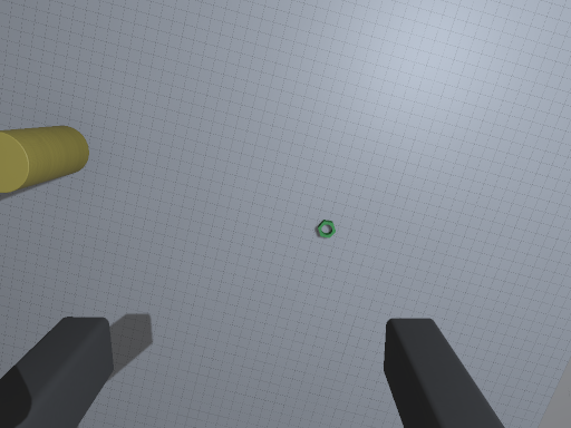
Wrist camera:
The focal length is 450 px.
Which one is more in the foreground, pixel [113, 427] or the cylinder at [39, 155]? I'd say the cylinder at [39, 155].
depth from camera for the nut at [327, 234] Estimated at 37 centimetres.
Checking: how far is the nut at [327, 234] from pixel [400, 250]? Just about 6 centimetres.
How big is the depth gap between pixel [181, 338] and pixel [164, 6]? Roughly 6 centimetres farther from the camera.
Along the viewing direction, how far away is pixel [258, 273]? Maybe 38 centimetres.
